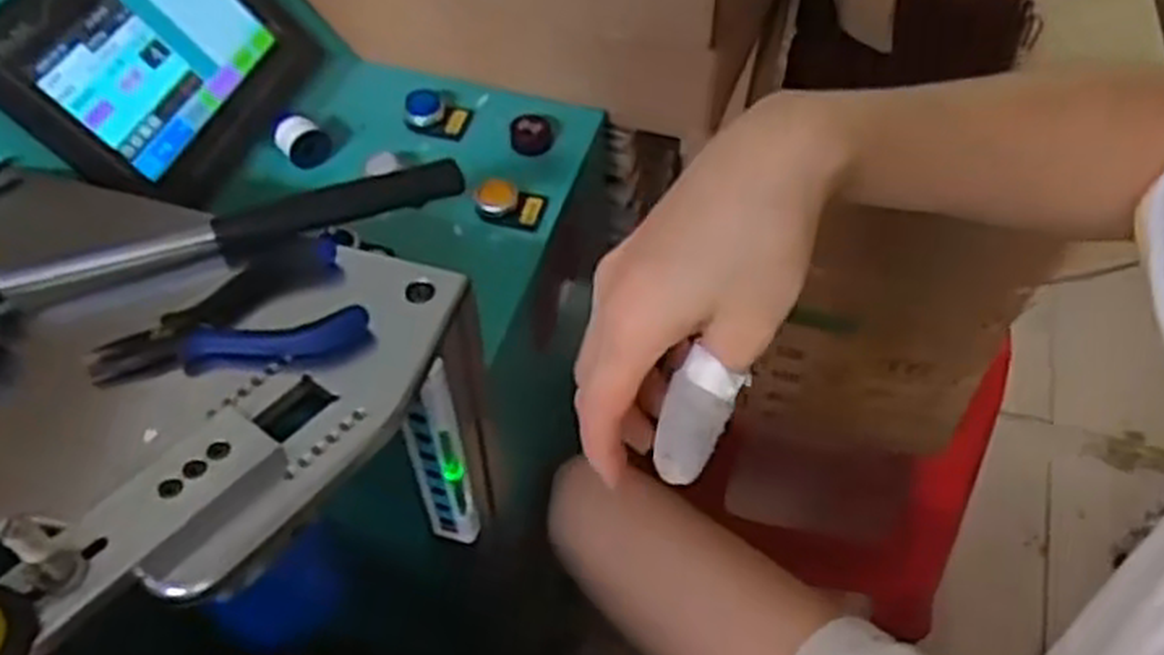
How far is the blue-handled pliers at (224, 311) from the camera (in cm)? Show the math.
Opposite edges: (88, 372), (341, 271)
Physical size parallel to the image plane: about 13.2 cm
Size in pixels = sqrt((341 - 88)^2 + (372 - 271)^2) = 272 px
Focal length: about 990 px
Distance = focal length * physical size / size in pixels = 990 * 13.2 / 272 = 48.0 cm
